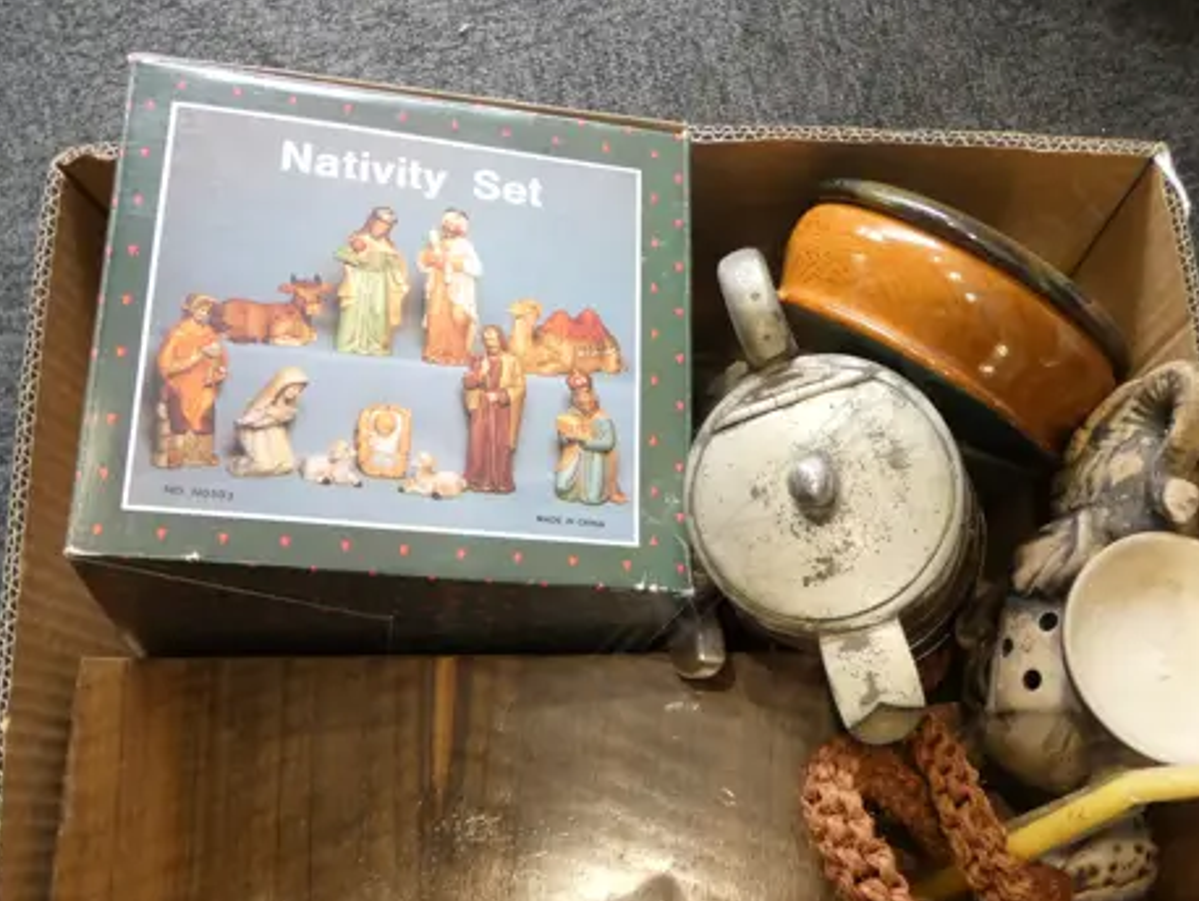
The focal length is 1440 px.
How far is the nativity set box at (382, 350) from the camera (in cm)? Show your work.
Endpoints: (90, 350), (692, 350)
Actual size: about 21.9 cm
Size in the image = 692 - 90 = 602 px
Depth = focal length * actual size / size in the image = 1440 * 21.9 / 602 = 52.4 cm
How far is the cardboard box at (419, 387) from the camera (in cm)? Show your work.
Endpoints: (91, 352), (692, 352)
Actual size: about 21.9 cm
Size in the image = 692 - 91 = 601 px
Depth = focal length * actual size / size in the image = 1440 * 21.9 / 601 = 52.5 cm
